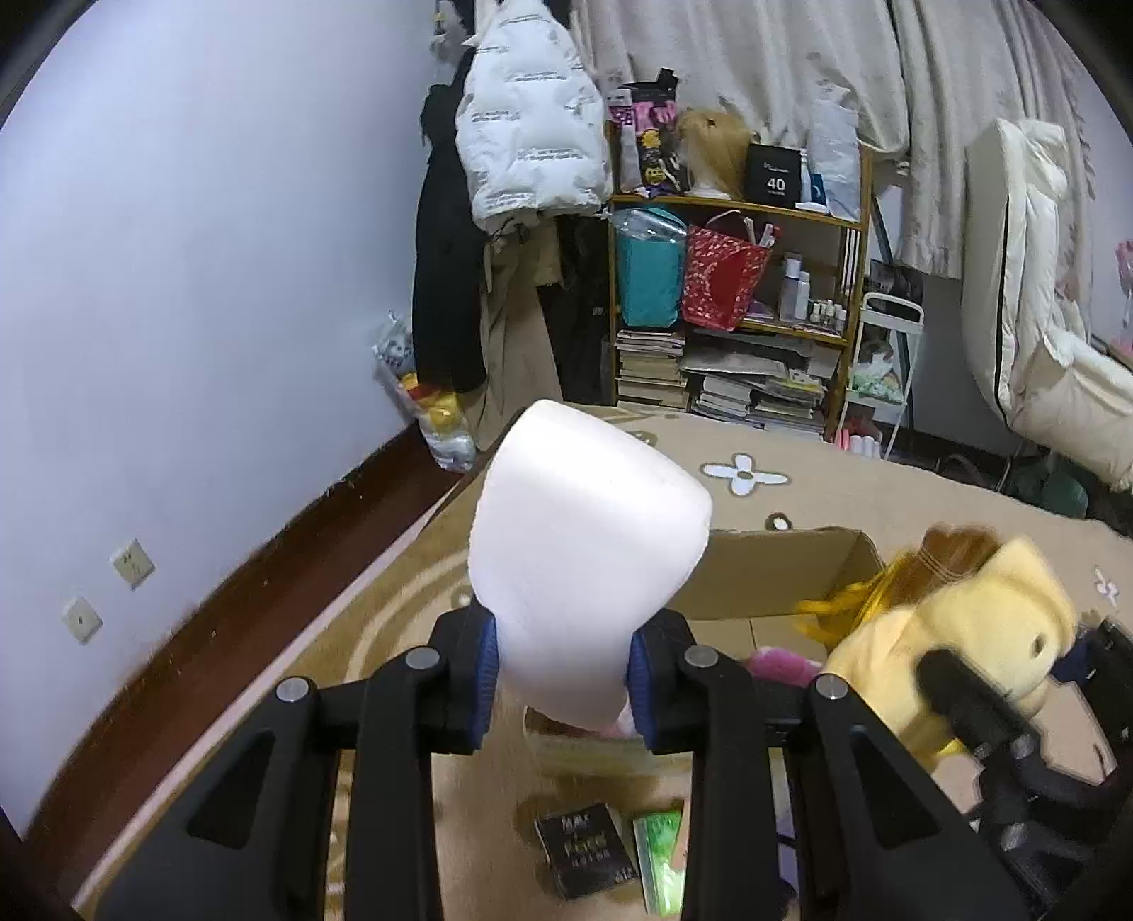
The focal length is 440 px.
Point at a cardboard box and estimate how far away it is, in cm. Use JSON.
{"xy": [745, 586], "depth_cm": 31.2}
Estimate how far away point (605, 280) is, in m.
1.176
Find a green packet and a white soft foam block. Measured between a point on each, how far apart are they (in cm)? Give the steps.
Green packet: pixel (655, 832), depth: about 18.4 cm
White soft foam block: pixel (588, 529), depth: about 8.6 cm
Gap across the image: about 21.2 cm
Depth gap = 18.4 - 8.6 = 9.8 cm
Straight-line distance = sqrt(gap across the image^2 + depth gap^2) = sqrt(21.2^2 + 9.8^2) = 23.4 cm
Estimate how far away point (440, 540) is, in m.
0.463
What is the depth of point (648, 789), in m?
0.234
